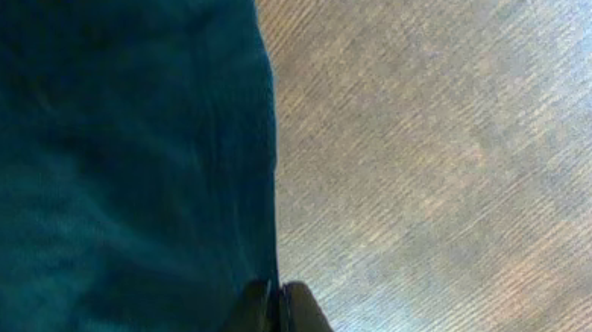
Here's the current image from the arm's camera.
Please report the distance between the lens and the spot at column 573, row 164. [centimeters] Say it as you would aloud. eighteen centimetres
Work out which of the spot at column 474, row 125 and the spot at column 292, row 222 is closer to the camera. the spot at column 474, row 125
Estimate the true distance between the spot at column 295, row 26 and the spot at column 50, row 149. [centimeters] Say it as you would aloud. fourteen centimetres
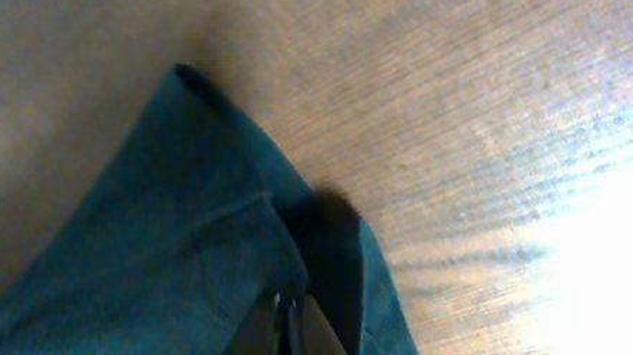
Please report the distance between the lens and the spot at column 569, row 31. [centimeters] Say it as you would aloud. fourteen centimetres
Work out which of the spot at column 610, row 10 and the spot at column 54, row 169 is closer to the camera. the spot at column 610, row 10
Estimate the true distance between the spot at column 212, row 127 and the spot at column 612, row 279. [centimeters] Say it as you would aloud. fourteen centimetres
